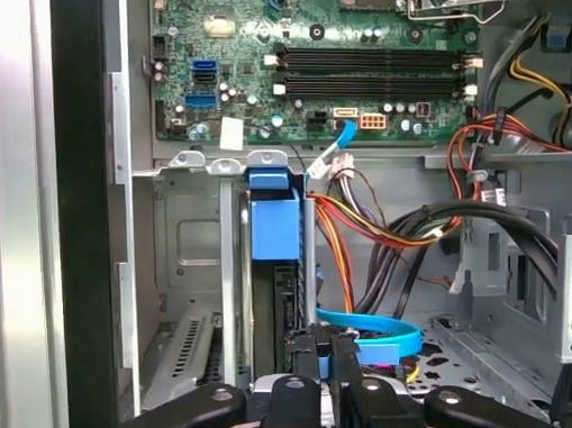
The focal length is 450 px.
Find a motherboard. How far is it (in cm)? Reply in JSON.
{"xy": [283, 35], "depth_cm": 32.9}
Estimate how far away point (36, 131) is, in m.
0.336
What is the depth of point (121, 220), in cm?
18.1
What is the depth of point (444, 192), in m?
0.361
